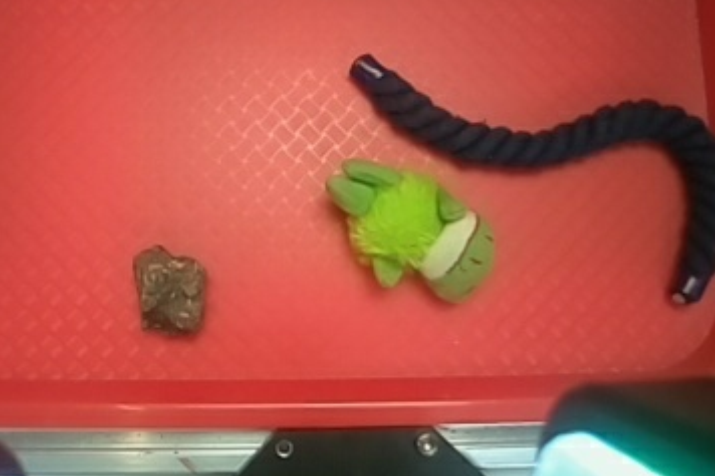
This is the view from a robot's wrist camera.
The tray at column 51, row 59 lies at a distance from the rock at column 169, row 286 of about 12.0 cm.
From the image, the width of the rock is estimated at 2.8 cm.
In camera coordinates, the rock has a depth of 26.9 cm.
